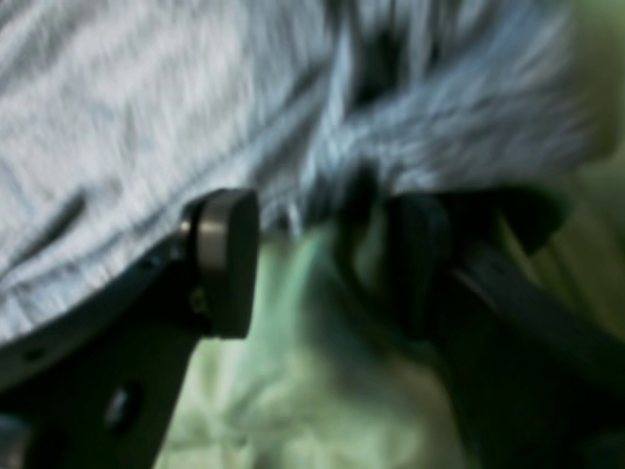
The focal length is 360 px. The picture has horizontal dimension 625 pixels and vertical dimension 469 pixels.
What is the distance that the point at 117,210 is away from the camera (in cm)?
21.4

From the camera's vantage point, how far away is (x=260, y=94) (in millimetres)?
178

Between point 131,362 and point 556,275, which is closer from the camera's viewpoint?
point 131,362

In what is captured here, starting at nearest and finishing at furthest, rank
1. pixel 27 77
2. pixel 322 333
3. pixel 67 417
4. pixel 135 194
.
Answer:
pixel 67 417, pixel 322 333, pixel 135 194, pixel 27 77

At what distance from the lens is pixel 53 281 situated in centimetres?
22.8

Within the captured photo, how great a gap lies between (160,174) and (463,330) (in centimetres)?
17.8

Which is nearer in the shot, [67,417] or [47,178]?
[67,417]

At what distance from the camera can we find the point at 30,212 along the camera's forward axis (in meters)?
0.27

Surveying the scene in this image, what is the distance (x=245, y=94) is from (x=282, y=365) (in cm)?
13.1

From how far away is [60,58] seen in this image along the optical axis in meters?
0.29

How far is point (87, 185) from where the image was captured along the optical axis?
23.4 cm

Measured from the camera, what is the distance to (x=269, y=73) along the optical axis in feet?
0.58

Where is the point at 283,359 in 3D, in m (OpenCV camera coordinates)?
(-0.011, 0.047, 0.136)

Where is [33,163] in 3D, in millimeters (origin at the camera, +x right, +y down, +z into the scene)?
(-218, -56, 282)

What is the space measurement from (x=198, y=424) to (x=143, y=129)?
0.17m

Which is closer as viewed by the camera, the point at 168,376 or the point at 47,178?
the point at 168,376

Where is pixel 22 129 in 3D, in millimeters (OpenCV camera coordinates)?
(-246, -89, 306)

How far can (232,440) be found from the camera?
0.14 metres

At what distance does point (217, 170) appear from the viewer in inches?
7.02

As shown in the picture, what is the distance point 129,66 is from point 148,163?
0.08m

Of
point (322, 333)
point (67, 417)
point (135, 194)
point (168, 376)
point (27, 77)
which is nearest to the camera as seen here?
point (67, 417)

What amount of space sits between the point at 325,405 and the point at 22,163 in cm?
31.4
